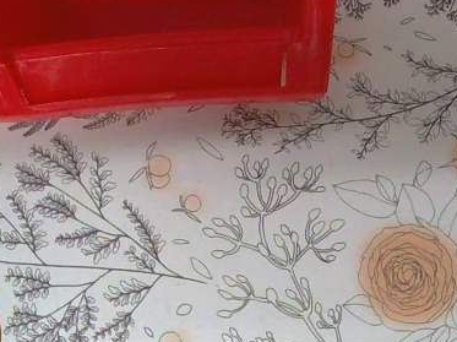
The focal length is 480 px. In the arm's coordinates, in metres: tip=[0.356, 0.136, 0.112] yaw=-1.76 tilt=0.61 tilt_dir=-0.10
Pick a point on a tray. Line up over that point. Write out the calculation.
Tray: at (142, 71)
Going straight down, the gripper lands at: (249, 263)
Error right in the image ≈ -0.033 m
Error up in the image ≈ 0.067 m
Image right, in the arm's axes = (cos(yaw), sin(yaw)) = (cos(-1.76), sin(-1.76)) = (-0.188, -0.982)
Image up, in the arm's axes = (-sin(yaw), cos(yaw)) = (0.982, -0.188)
Move = error right × image right + error up × image up = -0.033 × (-0.188, -0.982) + 0.067 × (0.982, -0.188) = (0.072, 0.020) m
New position = tip + move = (0.356, 0.136) + (0.072, 0.020) = (0.428, 0.156) m
Distance to move = √(0.072² + 0.020²) = 0.075 m
Lined up before moving (within 0.02 m)? 0.075 ≥ 0.02, so no
